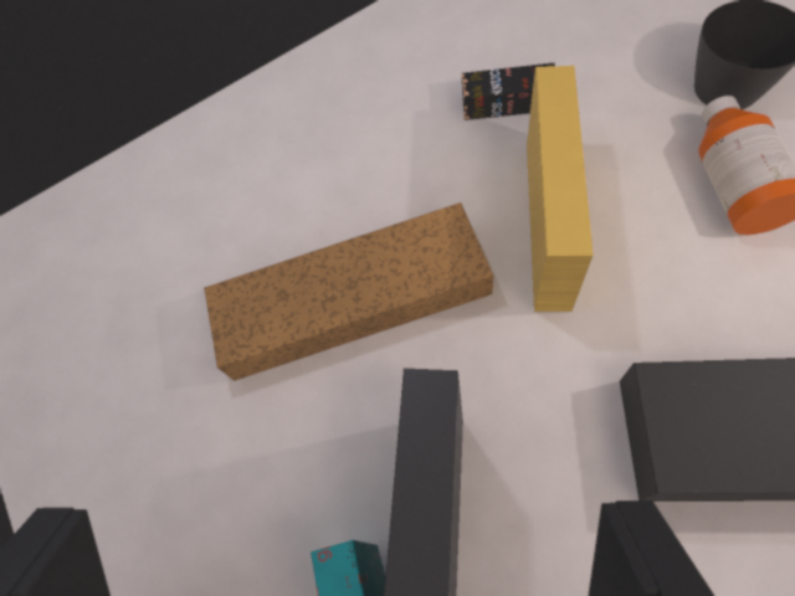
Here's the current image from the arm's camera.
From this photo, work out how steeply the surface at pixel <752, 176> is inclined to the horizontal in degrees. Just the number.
36
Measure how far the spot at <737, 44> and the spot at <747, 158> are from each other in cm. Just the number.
17.9
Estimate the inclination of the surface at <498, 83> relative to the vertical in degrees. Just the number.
90
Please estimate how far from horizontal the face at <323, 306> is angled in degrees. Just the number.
0
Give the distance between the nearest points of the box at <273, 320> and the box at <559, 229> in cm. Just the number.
3.7
